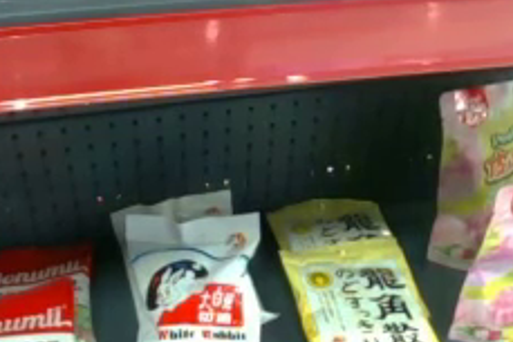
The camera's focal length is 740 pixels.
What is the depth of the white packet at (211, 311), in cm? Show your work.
Actual size ≈ 12.6 cm
Endpoints: (138, 313), (261, 311)
Size in pixels = sqrt((261 - 138)^2 + (313 - 311)^2) = 123 px
Depth = focal length * actual size / size in pixels = 740 * 12.6 / 123 = 75.8 cm
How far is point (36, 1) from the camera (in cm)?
37.0
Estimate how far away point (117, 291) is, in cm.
81.6
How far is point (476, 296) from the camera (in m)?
0.724
